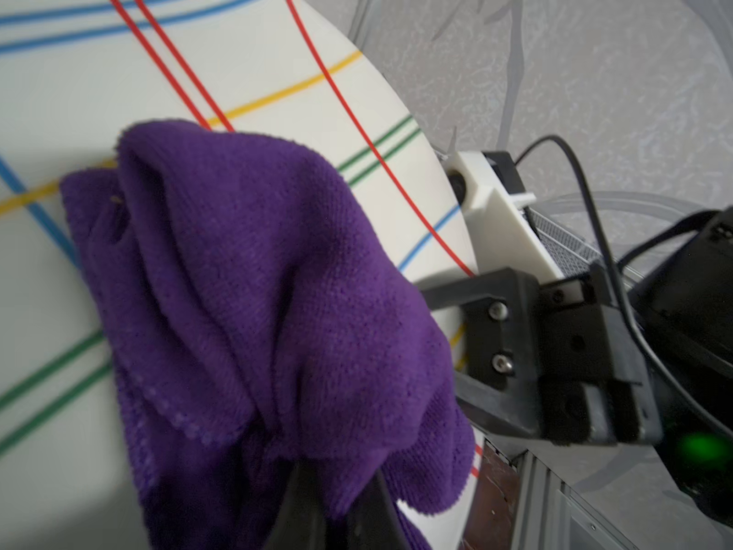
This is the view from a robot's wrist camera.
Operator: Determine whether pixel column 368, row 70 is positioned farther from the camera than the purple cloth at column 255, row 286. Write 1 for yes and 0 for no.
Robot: 1
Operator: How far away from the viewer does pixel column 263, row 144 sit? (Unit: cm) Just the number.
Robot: 7.6
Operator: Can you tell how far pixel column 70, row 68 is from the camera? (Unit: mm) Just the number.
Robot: 81
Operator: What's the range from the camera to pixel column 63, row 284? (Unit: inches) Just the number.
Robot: 2.6
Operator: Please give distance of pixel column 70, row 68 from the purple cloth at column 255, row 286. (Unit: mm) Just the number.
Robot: 84
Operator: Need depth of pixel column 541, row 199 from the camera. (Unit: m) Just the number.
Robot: 0.564
